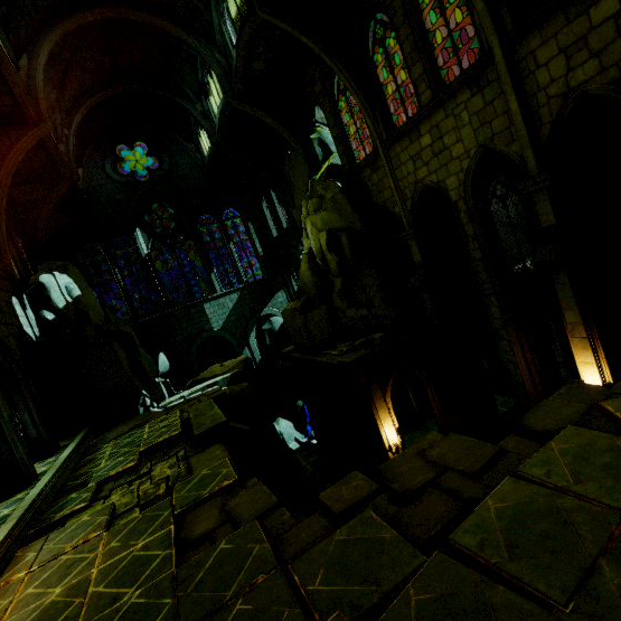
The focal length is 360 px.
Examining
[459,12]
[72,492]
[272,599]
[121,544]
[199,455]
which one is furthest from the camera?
[459,12]

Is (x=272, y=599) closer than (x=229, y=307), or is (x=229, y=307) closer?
(x=272, y=599)

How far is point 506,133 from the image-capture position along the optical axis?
35.0ft

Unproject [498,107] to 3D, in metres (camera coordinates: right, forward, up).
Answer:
(5.70, 10.59, 6.14)

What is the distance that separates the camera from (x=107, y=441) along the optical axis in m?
12.9

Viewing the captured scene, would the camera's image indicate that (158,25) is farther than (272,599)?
Yes

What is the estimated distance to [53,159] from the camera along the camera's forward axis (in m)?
19.9

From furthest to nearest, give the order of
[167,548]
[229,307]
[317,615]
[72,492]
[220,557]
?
[229,307] > [72,492] > [167,548] > [220,557] > [317,615]

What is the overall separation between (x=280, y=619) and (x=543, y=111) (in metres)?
12.4

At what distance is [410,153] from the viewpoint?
46.7 ft

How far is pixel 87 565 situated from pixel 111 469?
4.27m

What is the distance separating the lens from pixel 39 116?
51.7 ft

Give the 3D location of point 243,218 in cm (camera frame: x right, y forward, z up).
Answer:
(-576, 3102, 800)

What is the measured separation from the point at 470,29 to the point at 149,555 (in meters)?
17.3

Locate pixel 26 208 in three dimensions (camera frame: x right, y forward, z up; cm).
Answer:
(-1581, 2028, 572)

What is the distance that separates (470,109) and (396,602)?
13.0 meters

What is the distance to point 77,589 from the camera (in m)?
5.00

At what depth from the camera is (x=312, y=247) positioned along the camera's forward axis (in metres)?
18.8

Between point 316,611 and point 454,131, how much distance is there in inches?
532

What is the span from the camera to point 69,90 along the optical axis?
69.1 ft

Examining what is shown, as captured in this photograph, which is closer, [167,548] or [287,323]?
[167,548]

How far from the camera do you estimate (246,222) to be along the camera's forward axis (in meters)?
31.0

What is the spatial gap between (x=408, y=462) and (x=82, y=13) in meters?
23.0
